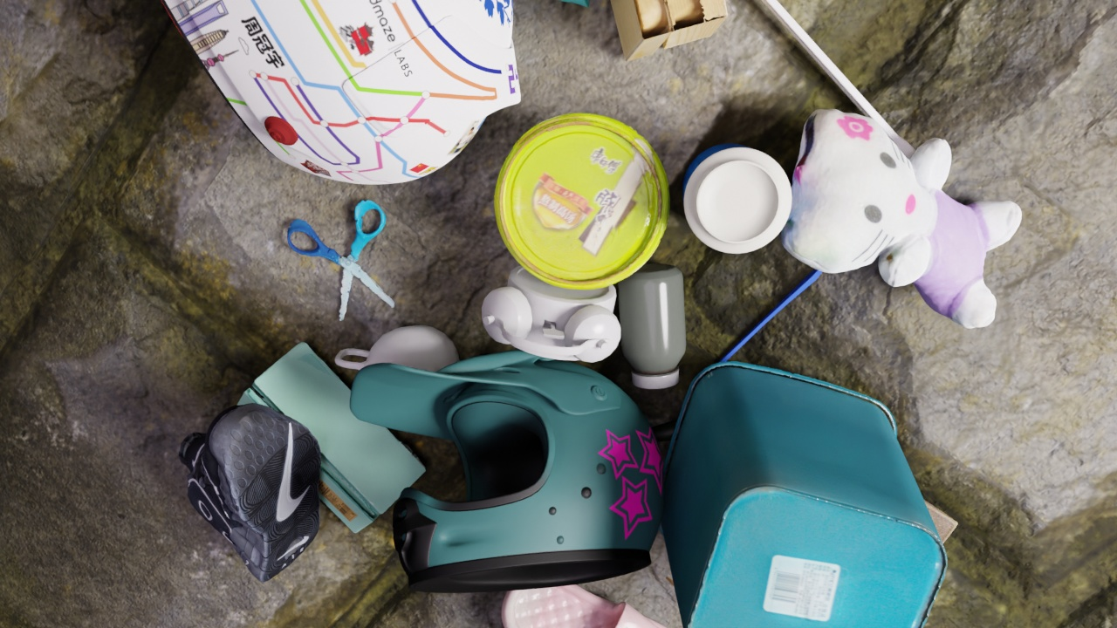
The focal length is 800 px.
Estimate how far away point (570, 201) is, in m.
0.651
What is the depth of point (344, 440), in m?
0.793
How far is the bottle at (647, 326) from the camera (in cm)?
73.7
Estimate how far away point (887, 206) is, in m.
0.612
